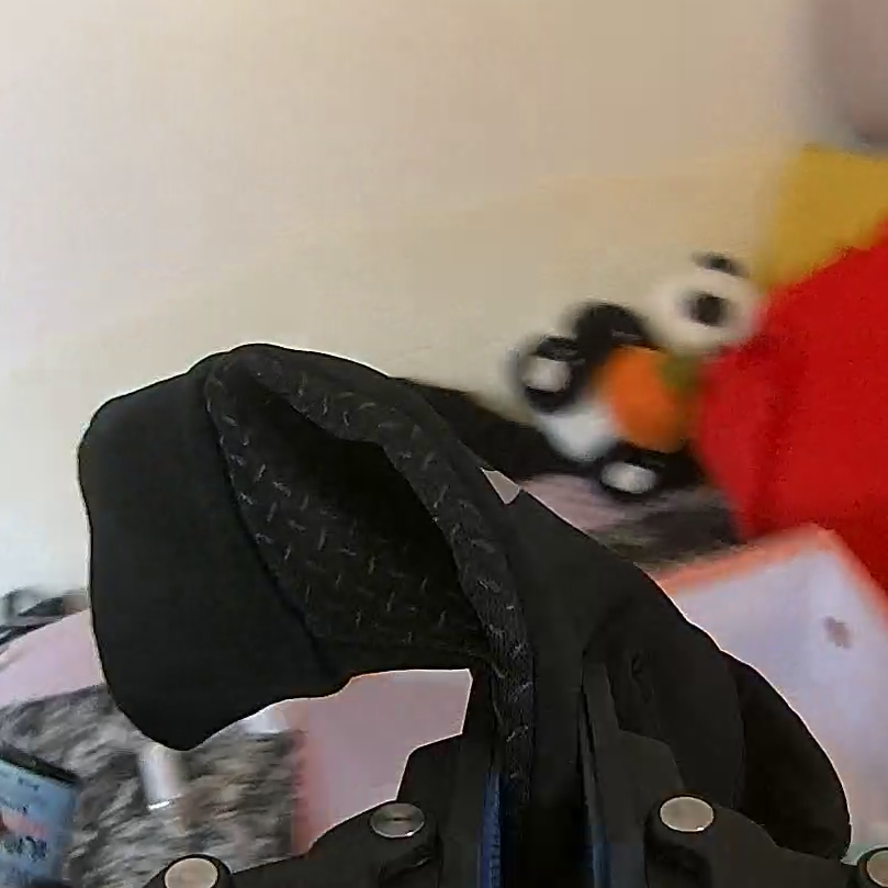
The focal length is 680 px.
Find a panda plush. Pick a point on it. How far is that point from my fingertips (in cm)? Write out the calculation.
Where the fingertips would meet: at (546, 702), depth: about 12.9 cm
Panda plush: at (606, 388), depth: about 69.3 cm
Ahead = object depth - fingertip depth = 69.3 - 12.9 = 56.4 cm
Right of the fingertips: about 6.7 cm
Down from the fingertips: about -16.8 cm
Distance = sqrt(ahead^2 + right^2 + down^2) = sqrt(56.4^2 + 6.7^2 + (-16.8)^2) = 59.2 cm
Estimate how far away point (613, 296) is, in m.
0.852
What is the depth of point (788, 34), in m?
0.694
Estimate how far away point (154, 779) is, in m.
0.490
